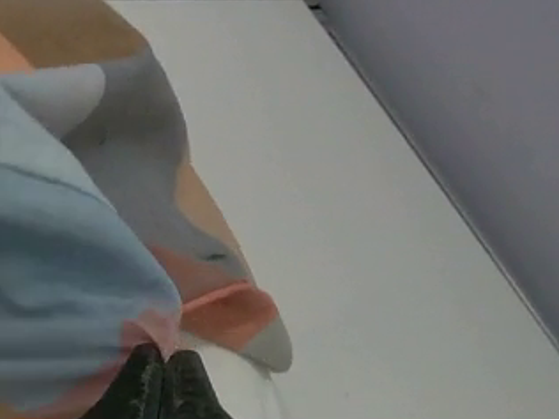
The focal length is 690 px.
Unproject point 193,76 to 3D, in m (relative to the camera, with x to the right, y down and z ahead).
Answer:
(-0.087, -0.130, 0.700)

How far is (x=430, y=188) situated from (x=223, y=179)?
26.7 centimetres

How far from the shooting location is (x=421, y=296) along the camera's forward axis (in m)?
0.675

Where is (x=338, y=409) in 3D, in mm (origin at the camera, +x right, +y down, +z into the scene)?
(47, 159, 544)

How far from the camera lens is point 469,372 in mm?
645

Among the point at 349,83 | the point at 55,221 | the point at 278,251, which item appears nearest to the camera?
the point at 55,221

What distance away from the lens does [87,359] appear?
14.8 centimetres

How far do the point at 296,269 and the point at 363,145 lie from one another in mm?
217

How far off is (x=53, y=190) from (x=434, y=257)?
0.610m

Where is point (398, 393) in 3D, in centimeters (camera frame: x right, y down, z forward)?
(10.0, 15.6, 58.5)

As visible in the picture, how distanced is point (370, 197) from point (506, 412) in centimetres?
24.4

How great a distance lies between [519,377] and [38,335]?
613 millimetres

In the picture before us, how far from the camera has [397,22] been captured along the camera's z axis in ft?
2.867

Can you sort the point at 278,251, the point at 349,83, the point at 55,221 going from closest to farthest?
the point at 55,221, the point at 278,251, the point at 349,83

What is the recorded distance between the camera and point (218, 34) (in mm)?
764

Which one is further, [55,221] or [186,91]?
[186,91]

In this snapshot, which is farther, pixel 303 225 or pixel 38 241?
pixel 303 225

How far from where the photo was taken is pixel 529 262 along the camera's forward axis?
2.611ft

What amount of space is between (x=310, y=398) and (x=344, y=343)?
69mm

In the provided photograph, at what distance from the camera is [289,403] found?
522mm

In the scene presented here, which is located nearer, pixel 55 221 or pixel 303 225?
pixel 55 221

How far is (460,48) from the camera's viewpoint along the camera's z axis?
0.821 m

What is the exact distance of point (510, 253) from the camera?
2.642 feet
